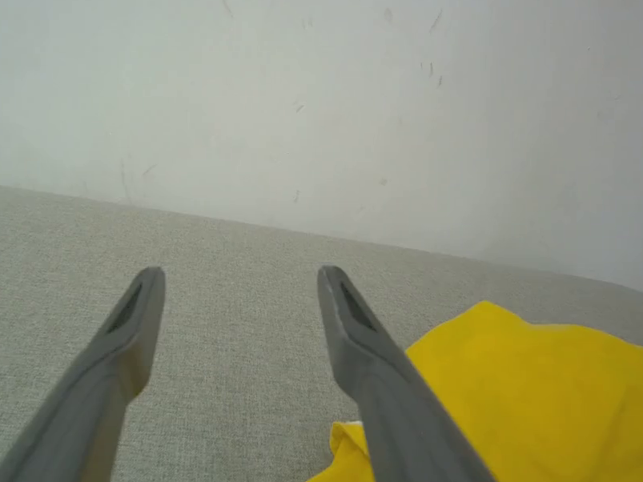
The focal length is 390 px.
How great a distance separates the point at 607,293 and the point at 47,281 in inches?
25.34

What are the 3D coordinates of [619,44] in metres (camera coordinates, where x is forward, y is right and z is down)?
(0.574, 0.401, -0.267)

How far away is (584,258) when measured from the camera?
2.517 ft

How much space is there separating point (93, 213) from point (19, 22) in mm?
285

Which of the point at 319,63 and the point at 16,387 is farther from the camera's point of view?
the point at 319,63

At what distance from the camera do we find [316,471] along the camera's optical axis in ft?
0.689

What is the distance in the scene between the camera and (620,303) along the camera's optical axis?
0.551 metres

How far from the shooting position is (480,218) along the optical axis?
0.685 m

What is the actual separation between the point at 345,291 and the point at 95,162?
21.95 inches

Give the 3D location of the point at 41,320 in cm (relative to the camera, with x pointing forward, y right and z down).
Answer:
(23.2, -18.0, 5.3)

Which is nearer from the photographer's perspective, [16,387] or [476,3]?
[16,387]

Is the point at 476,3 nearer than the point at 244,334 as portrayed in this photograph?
No

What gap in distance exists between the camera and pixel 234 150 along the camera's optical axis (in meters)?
0.554

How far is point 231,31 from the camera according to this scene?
1.556 feet

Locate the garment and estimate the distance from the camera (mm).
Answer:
(562, 408), 225 mm

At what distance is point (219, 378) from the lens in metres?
0.236

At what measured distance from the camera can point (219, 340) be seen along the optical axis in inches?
10.26

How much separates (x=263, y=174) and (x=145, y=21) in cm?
25.6
